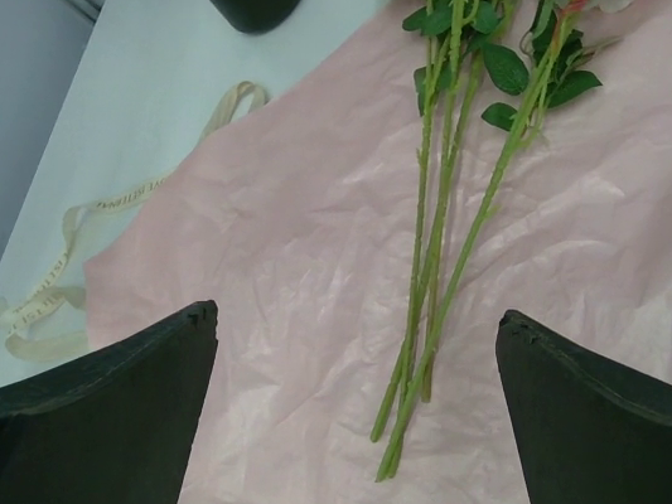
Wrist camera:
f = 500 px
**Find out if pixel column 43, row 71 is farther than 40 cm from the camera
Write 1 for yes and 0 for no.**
1

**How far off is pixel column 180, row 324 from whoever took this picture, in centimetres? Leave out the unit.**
12.6

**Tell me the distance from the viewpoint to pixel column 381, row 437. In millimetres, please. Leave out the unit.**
311

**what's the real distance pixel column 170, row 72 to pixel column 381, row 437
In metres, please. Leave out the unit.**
0.495

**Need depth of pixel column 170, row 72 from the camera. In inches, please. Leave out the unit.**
23.7

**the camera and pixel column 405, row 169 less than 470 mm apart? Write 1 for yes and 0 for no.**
1

